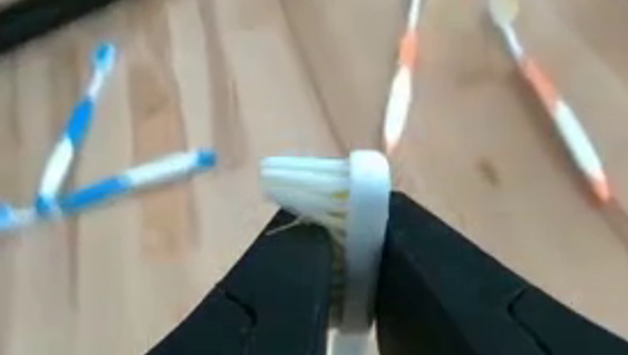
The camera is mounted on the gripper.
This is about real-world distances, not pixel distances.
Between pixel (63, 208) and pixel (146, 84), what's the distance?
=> ~5.0 in
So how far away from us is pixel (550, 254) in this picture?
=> ~15.0 in
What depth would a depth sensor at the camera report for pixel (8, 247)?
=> ~20.7 in
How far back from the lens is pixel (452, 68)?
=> ~19.3 in
